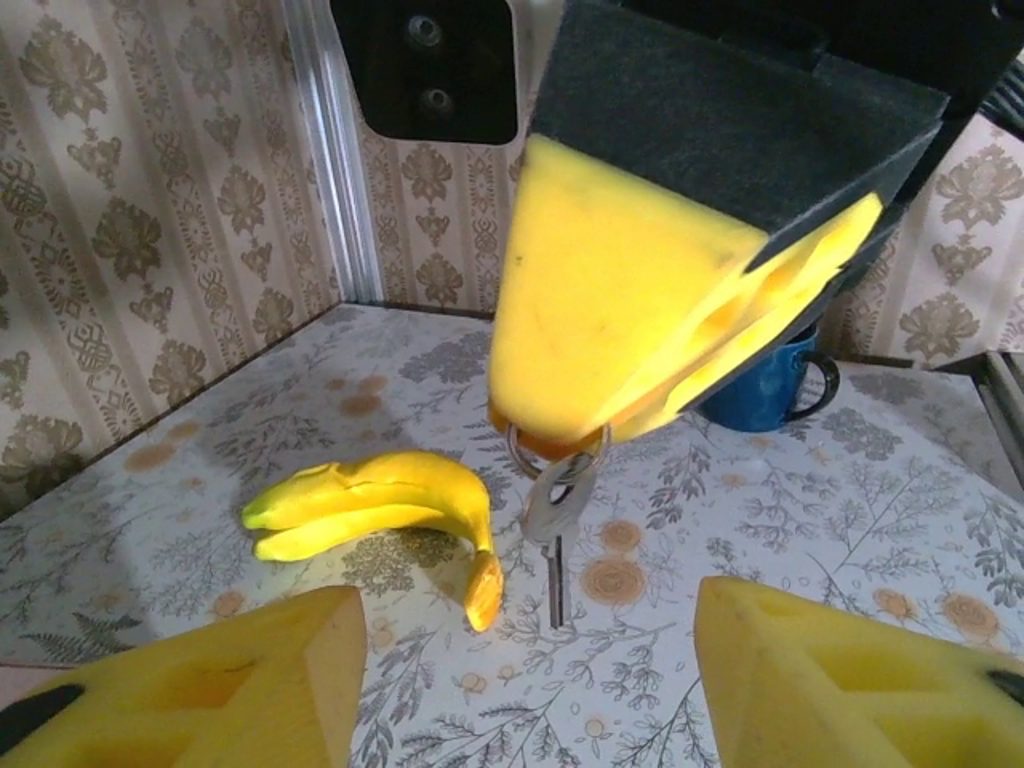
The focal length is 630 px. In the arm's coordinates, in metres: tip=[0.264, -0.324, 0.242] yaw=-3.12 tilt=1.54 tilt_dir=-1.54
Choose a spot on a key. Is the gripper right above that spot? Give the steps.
Key: pixel (552, 519)
Where the gripper would land: (529, 613)
Error right in the image ≈ 0.005 m
Error up in the image ≈ 0.007 m
Image right, in the arm's axes = (cos(yaw), sin(yaw)) = (cos(-3.12), sin(-3.12)) = (-1.000, -0.022)
Image up, in the arm's axes = (-sin(yaw), cos(yaw)) = (0.022, -1.000)
Move = error right × image right + error up × image up = 0.005 × (-1.000, -0.022) + 0.007 × (0.022, -1.000) = (-0.005, -0.007) m
Goal = tip + move = (0.264, -0.324) + (-0.005, -0.007) = (0.259, -0.331) m
Length of the move = √((-0.005)² + (-0.007)²) = 0.009 m
Lined up (within 0.02 m)? 0.009 < 0.02, so yes
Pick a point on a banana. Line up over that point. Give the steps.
Banana: pixel (328, 504)
Where the gripper would land: (529, 613)
Error right in the image ≈ -0.139 m
Error up in the image ≈ 0.249 m
Image right, in the arm's axes = (cos(yaw), sin(yaw)) = (cos(-3.12), sin(-3.12)) = (-1.000, -0.022)
Image up, in the arm's axes = (-sin(yaw), cos(yaw)) = (0.022, -1.000)
Move = error right × image right + error up × image up = -0.139 × (-1.000, -0.022) + 0.249 × (0.022, -1.000) = (0.144, -0.246) m
Goal = tip + move = (0.264, -0.324) + (0.144, -0.246) = (0.408, -0.570) m
Length of the move = √(0.144² + (-0.246)²) = 0.285 m
Lined up to begin with (within 0.02 m)? 0.285 ≥ 0.02, so no
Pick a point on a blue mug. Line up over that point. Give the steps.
Blue mug: pixel (756, 400)
Where the gripper would land: (529, 613)
Error right in the image ≈ 0.170 m
Error up in the image ≈ 0.367 m
Image right, in the arm's axes = (cos(yaw), sin(yaw)) = (cos(-3.12), sin(-3.12)) = (-1.000, -0.022)
Image up, in the arm's axes = (-sin(yaw), cos(yaw)) = (0.022, -1.000)
Move = error right × image right + error up × image up = 0.170 × (-1.000, -0.022) + 0.367 × (0.022, -1.000) = (-0.162, -0.371) m
Goal = tip + move = (0.264, -0.324) + (-0.162, -0.371) = (0.102, -0.695) m
Length of the move = √((-0.162)² + (-0.371)²) = 0.405 m
Lined up to begin with (within 0.02 m)? 0.405 ≥ 0.02, so no
